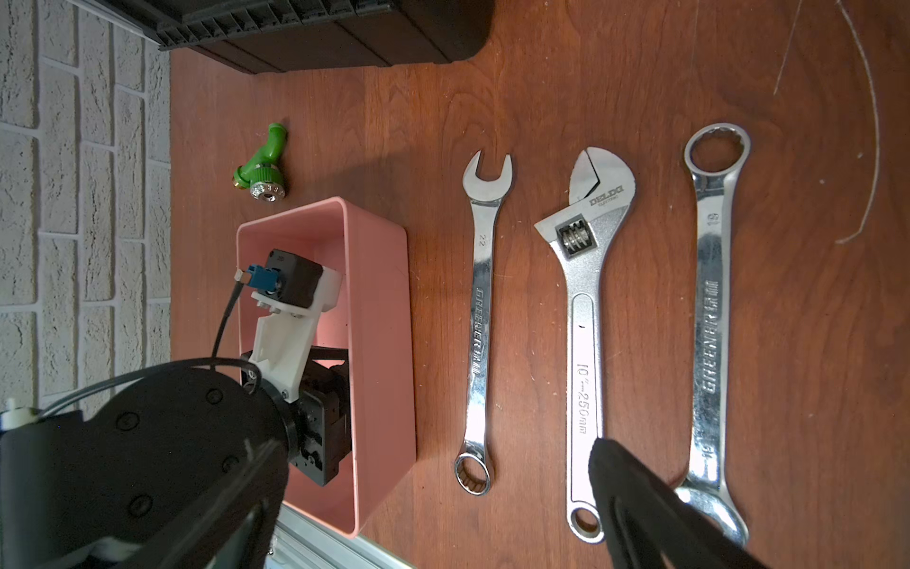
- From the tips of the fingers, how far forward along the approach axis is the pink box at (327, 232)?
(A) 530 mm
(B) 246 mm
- B
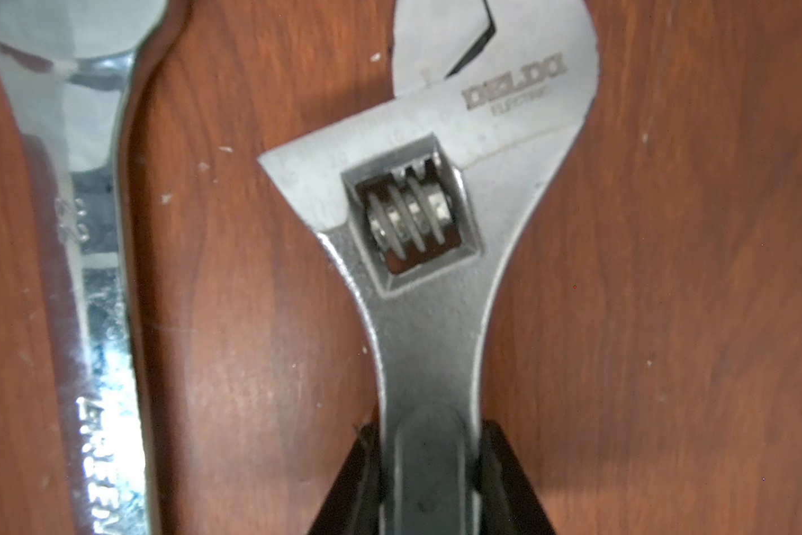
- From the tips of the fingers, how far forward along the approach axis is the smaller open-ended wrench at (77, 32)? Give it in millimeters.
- 17 mm
